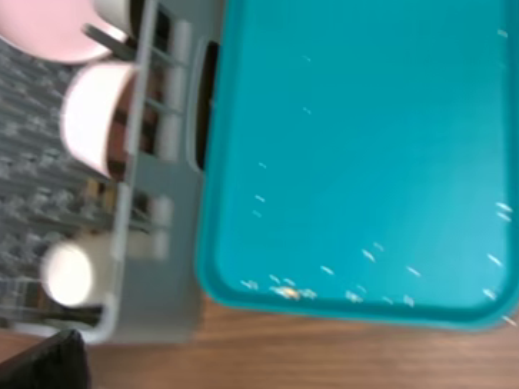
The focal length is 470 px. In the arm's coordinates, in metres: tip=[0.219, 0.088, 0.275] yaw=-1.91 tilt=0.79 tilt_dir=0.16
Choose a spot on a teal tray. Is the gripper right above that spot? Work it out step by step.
Teal tray: at (366, 210)
Spot straight below the gripper: (473, 320)
Error right in the picture ≈ -0.086 m
Error up in the picture ≈ 0.090 m
Picture right, in the arm's axes = (cos(yaw), sin(yaw)) = (cos(-1.91), sin(-1.91)) = (-0.333, -0.943)
Picture up, in the arm's axes = (-sin(yaw), cos(yaw)) = (0.943, -0.333)
Move = error right × picture right + error up × picture up = -0.086 × (-0.333, -0.943) + 0.090 × (0.943, -0.333) = (0.114, 0.051) m
Goal = tip + move = (0.219, 0.088) + (0.114, 0.051) = (0.333, 0.139) m
Length of the move = √(0.114² + 0.051²) = 0.125 m
Lined up (within 0.02 m)? 0.125 ≥ 0.02, so no
